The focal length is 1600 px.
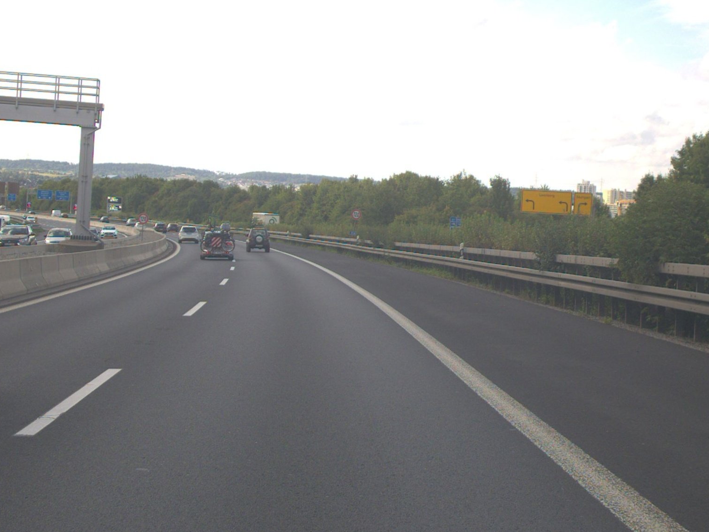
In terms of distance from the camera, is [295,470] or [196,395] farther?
[196,395]

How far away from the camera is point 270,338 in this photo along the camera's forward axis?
921 inches

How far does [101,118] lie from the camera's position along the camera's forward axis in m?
63.7

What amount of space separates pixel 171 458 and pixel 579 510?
3.25 m

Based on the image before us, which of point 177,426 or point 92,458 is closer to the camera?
point 92,458

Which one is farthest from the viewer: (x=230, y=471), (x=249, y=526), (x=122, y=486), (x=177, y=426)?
(x=177, y=426)

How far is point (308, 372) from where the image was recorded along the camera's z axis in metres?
17.9

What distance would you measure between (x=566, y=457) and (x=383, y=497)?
2238mm

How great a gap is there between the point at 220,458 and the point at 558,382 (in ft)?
21.0

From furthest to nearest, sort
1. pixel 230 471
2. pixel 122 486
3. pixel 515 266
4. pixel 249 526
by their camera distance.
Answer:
1. pixel 515 266
2. pixel 230 471
3. pixel 122 486
4. pixel 249 526

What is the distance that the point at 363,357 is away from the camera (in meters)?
20.3

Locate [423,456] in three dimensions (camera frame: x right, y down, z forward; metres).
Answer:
(0.48, 1.33, 11.27)

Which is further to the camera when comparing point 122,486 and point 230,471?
point 230,471

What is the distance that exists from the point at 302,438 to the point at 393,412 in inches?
67.7

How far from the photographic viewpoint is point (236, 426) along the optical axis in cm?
1277

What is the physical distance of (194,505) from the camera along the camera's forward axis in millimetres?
9100

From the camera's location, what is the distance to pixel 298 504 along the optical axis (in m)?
9.17

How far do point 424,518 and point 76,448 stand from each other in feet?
11.6

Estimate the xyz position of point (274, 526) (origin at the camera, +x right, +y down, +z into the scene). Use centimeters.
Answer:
(-43, 138, 853)

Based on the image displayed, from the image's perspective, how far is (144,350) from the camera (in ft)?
68.3

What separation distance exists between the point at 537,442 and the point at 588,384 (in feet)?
16.1

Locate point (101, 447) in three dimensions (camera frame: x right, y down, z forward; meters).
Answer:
(-1.85, 1.32, 11.65)

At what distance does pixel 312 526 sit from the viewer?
845cm
